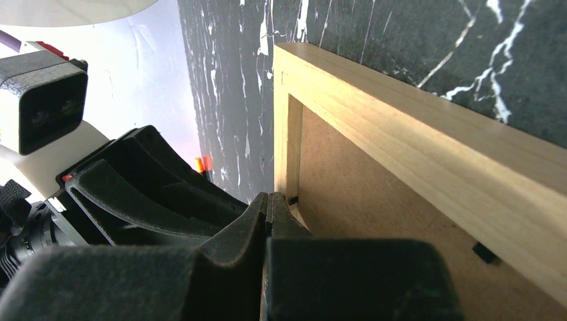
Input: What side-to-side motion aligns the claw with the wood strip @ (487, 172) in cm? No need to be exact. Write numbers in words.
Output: right: four centimetres
